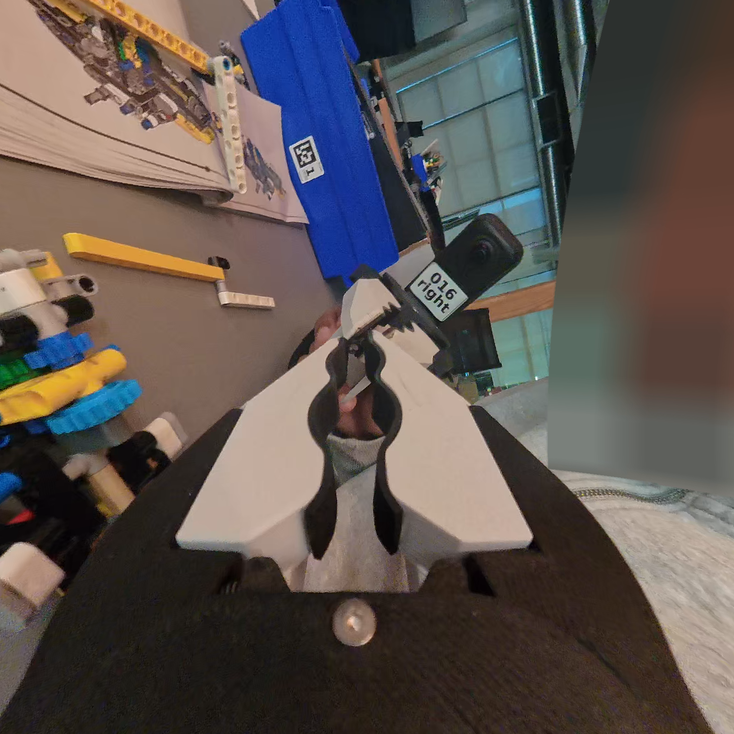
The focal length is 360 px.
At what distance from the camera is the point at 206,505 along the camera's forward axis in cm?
6.9

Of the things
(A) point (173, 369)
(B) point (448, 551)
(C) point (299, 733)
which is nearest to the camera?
(C) point (299, 733)

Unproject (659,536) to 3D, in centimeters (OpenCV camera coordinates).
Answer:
(16.4, 9.6, 20.5)

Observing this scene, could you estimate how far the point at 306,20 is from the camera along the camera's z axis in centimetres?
36.8

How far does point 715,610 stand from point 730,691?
34 mm

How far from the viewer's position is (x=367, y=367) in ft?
0.451

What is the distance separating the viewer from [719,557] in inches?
7.47

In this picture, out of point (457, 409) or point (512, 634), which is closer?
point (512, 634)

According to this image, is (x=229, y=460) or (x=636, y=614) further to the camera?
(x=229, y=460)

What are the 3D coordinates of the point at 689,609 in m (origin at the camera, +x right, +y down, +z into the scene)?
(0.152, 0.115, 0.172)

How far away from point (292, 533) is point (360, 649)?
0.024m

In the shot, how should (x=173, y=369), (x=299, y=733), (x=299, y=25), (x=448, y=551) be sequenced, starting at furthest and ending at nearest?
(x=299, y=25), (x=173, y=369), (x=448, y=551), (x=299, y=733)

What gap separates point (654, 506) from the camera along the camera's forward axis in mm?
222

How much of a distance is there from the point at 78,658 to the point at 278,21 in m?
0.511

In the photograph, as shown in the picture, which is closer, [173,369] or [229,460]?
[229,460]

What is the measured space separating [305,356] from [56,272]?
0.596 ft

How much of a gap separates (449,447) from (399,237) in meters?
0.437

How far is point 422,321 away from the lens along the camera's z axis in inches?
9.96

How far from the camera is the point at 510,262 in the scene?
257 mm

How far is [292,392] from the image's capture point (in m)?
0.100

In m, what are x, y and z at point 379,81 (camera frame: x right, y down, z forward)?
(0.117, -2.902, 3.769)

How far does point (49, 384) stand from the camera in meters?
0.084
